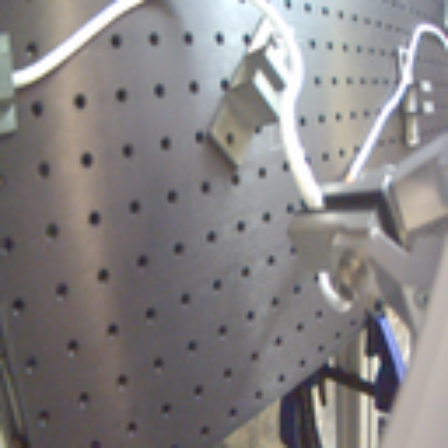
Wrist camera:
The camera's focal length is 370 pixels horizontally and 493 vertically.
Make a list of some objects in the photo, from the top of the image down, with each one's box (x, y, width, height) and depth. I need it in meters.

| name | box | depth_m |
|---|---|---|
| metal bracket | [210, 21, 77, 143] | 0.236 |
| blue plastic object | [371, 315, 35, 98] | 0.335 |

